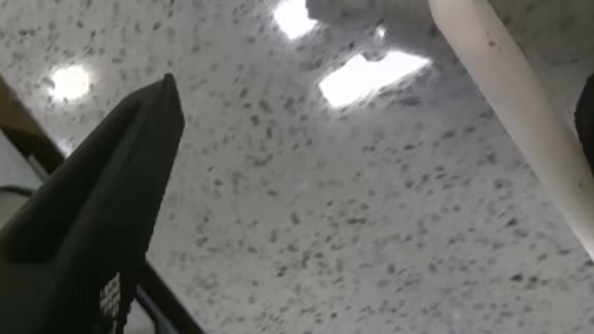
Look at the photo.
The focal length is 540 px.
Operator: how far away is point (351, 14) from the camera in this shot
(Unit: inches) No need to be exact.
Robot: About 6 in
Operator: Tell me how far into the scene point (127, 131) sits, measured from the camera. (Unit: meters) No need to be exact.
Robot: About 0.11 m
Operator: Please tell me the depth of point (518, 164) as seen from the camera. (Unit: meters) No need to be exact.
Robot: About 0.16 m
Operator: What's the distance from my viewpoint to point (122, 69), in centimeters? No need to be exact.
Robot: About 19 cm
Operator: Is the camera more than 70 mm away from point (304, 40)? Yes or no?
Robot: Yes
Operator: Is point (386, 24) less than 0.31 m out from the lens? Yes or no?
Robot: Yes
